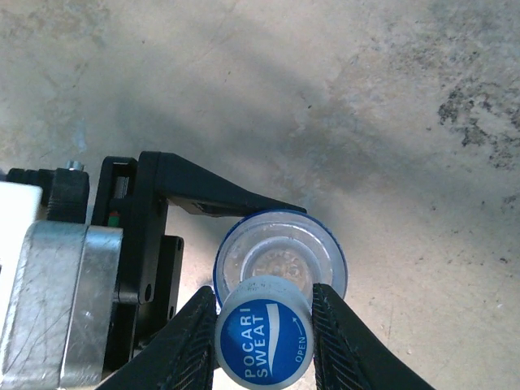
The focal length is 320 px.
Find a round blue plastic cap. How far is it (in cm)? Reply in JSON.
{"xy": [264, 341], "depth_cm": 8.8}
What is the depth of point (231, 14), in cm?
30.0
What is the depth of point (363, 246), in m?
0.255
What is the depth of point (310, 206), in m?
0.265
